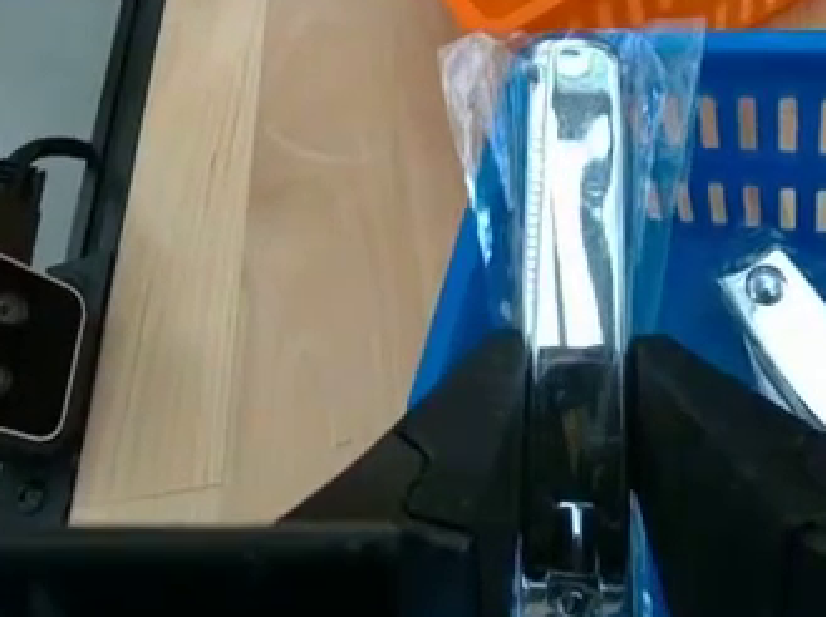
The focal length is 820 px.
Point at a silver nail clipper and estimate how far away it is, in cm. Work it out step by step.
Pixel: (573, 608)
Edges: (528, 342), (626, 342)
Size in pixels = 626 - 528 = 98 px
True size: about 1.2 cm
Depth = focal length * true size / size in pixels = 820 * 1.2 / 98 = 10.0 cm
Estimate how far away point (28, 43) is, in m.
1.768
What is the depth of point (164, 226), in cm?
23.9
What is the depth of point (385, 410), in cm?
18.9
